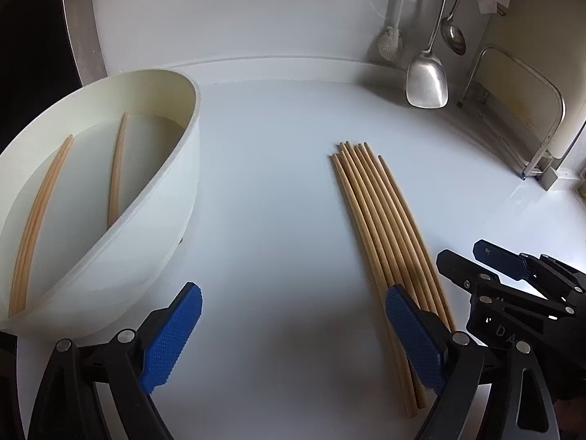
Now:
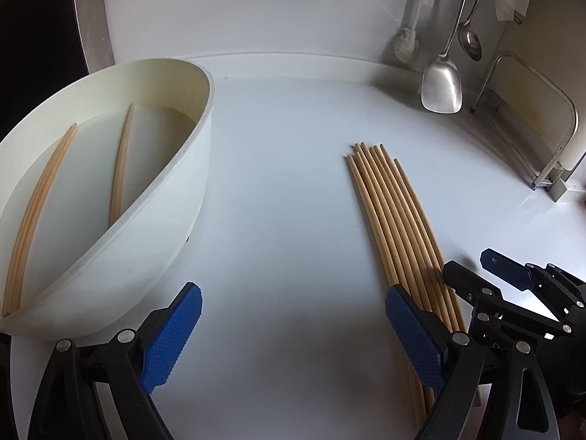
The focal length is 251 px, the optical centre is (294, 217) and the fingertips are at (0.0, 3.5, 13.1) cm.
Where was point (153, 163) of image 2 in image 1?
[147, 169]
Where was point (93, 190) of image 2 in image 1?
[91, 198]
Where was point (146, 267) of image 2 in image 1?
[142, 267]
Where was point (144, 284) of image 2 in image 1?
[140, 284]
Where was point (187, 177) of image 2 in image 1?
[177, 181]
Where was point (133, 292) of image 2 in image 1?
[131, 292]
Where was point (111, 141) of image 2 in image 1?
[106, 149]
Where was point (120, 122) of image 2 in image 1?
[115, 131]
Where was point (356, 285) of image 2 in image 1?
[346, 282]
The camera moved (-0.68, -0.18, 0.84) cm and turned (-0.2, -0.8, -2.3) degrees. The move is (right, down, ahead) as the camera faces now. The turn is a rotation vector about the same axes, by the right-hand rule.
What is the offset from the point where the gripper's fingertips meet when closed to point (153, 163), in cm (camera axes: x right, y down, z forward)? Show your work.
Match in image 1: (147, 169)
Lens distortion: too large to triangulate
Depth ≈ 17.9 cm
Right of the camera ≈ -11.5 cm
Down from the camera ≈ -4.4 cm
From the fingertips = (right, down, depth) - fingertips = (-11.5, -4.4, 17.9) - (0.0, 3.5, 13.1) = (-11.5, -7.9, 4.8) cm
Between the fingers? no
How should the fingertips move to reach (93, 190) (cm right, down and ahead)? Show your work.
Match in image 1: (91, 198)
Lens distortion: too large to triangulate
Depth ≈ 15.7 cm
Right of the camera ≈ -16.5 cm
Down from the camera ≈ -2.2 cm
From the fingertips = (right, down, depth) - fingertips = (-16.5, -2.2, 15.7) - (0.0, 3.5, 13.1) = (-16.5, -5.7, 2.6) cm
Between the fingers? no
